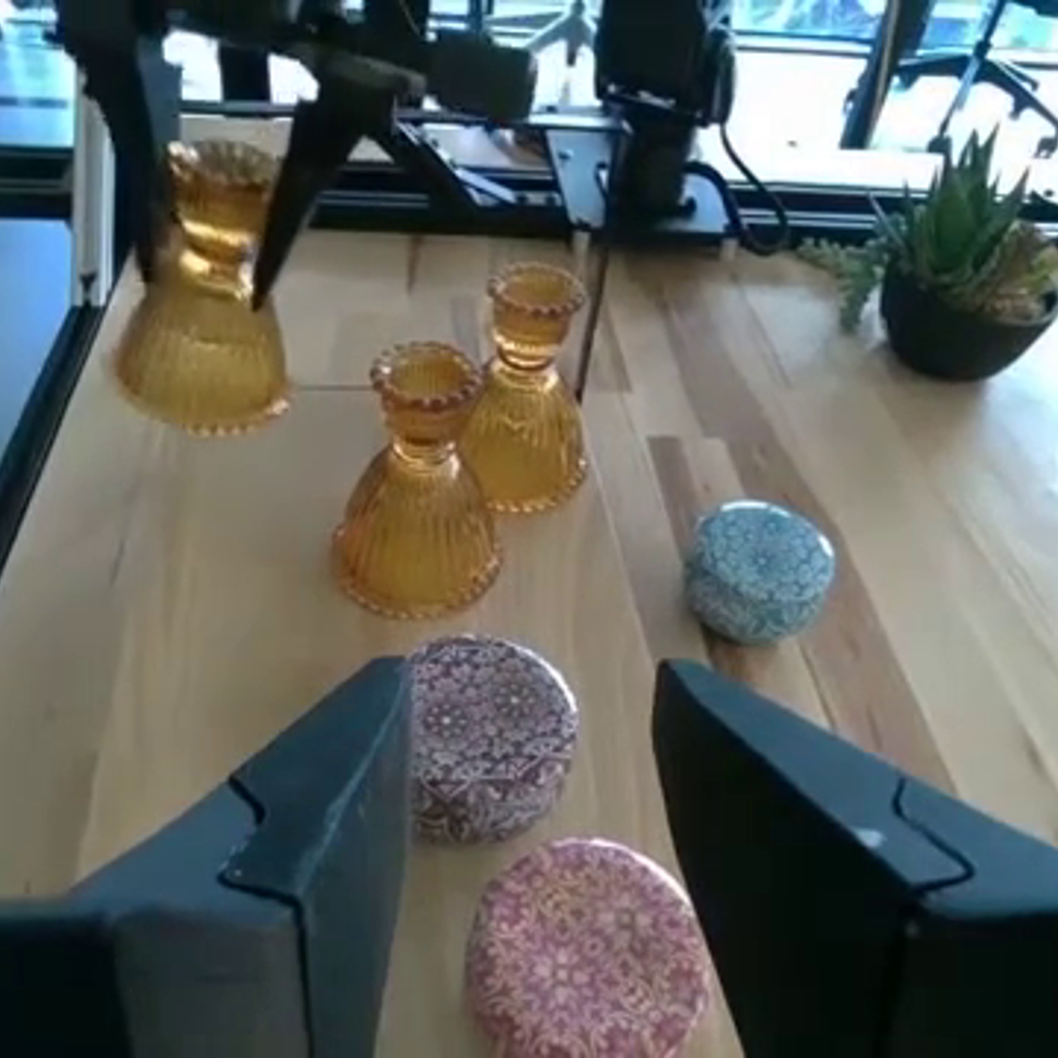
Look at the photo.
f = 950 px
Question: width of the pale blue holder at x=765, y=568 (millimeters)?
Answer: 60 mm

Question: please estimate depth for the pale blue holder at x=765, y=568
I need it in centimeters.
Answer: 40.7 cm

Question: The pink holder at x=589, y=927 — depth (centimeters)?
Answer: 24.8 cm

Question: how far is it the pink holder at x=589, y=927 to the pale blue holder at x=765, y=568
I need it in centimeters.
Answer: 20.6 cm

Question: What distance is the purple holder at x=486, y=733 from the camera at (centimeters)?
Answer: 28.6 cm

